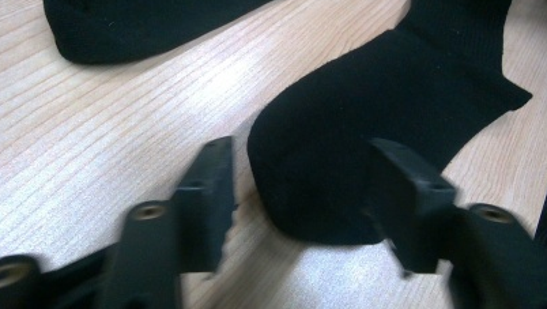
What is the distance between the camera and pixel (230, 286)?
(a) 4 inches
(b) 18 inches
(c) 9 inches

(a) 4 inches

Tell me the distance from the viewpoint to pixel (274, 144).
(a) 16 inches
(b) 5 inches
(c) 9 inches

(b) 5 inches

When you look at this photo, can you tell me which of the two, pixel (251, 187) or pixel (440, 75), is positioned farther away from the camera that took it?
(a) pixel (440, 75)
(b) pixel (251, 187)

(a) pixel (440, 75)

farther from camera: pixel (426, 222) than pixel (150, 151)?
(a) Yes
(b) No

(b) No

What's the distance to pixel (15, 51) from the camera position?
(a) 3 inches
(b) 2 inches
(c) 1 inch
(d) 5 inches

(d) 5 inches

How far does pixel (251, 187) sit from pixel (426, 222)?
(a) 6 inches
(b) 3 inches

(b) 3 inches

